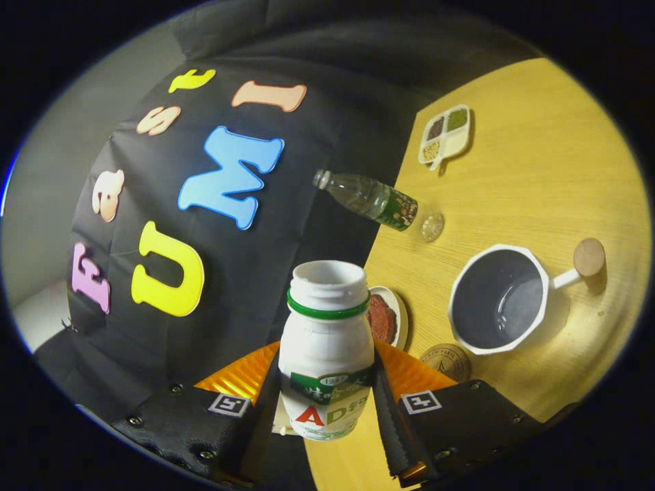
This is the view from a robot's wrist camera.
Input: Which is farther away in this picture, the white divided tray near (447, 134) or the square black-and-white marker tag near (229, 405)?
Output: The white divided tray
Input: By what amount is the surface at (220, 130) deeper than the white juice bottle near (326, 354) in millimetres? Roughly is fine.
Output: 542 mm
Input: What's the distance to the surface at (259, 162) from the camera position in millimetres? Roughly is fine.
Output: 655 mm
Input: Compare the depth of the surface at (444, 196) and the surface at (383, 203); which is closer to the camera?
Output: The surface at (383, 203)
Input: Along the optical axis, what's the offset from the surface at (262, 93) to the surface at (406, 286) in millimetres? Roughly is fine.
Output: -255 mm
